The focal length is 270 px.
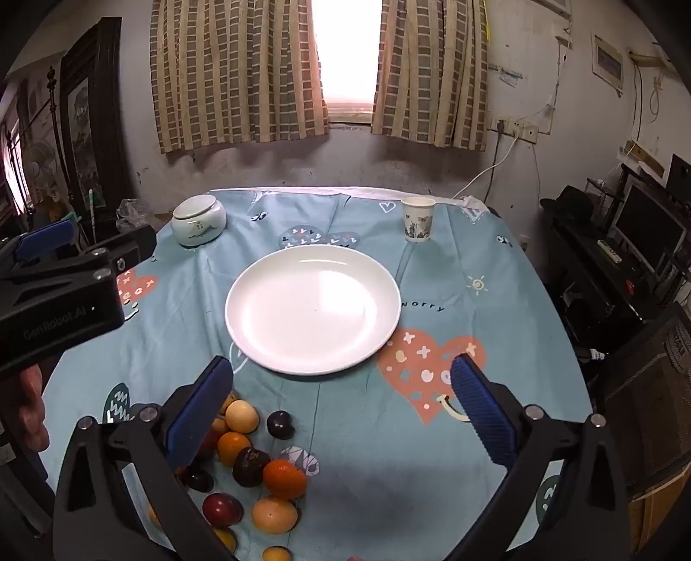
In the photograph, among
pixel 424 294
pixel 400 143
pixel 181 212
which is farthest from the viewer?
pixel 400 143

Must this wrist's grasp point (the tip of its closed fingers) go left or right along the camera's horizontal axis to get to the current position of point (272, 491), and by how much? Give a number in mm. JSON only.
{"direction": "left", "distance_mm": 67}

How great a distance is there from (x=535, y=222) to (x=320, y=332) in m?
1.339

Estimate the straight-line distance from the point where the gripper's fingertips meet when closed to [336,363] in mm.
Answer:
197

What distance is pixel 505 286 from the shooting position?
41.3 centimetres

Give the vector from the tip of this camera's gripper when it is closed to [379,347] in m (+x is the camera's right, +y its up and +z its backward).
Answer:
(0.044, -0.043, -0.182)

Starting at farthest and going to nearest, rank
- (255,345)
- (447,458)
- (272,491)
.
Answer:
(255,345) > (447,458) > (272,491)

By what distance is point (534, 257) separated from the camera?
1241 millimetres

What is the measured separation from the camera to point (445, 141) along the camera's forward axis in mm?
821

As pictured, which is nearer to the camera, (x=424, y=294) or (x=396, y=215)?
(x=424, y=294)

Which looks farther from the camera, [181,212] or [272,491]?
[181,212]

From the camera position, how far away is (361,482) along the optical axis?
0.715 ft

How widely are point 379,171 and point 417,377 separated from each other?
39.90 inches

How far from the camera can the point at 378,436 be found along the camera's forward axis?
0.258 m

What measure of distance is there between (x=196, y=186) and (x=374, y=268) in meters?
1.265

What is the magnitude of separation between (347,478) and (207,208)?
55.6cm

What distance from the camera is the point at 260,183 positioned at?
1.206m

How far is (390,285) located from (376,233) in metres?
0.189

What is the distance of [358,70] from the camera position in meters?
0.839

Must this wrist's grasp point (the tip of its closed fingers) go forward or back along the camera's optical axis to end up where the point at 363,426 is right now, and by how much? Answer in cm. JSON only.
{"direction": "forward", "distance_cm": 13.8}

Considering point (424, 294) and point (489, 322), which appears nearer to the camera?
point (489, 322)

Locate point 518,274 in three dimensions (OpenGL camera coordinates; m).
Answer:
(0.342, 0.015, -0.433)

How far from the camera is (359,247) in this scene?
521 mm

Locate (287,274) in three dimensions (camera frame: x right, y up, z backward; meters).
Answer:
(-0.094, 0.013, -0.448)

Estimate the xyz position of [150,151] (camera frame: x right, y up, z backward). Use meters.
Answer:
(-1.099, 0.751, -1.092)

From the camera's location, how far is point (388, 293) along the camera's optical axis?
1.295 ft

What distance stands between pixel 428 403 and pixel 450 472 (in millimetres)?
93
